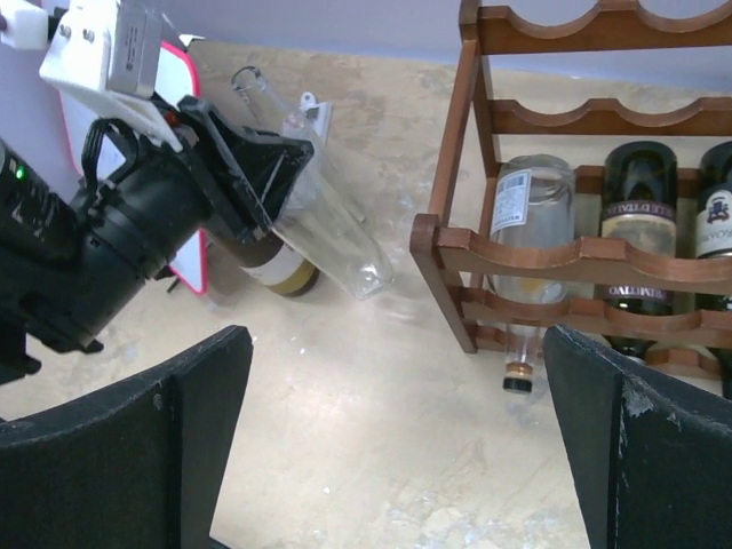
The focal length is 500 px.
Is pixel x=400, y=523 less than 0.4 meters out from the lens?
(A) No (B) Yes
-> A
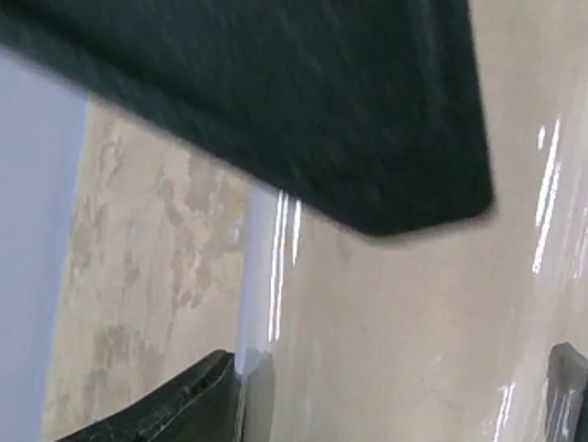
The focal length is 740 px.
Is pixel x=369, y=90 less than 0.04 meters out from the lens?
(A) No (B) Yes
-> A
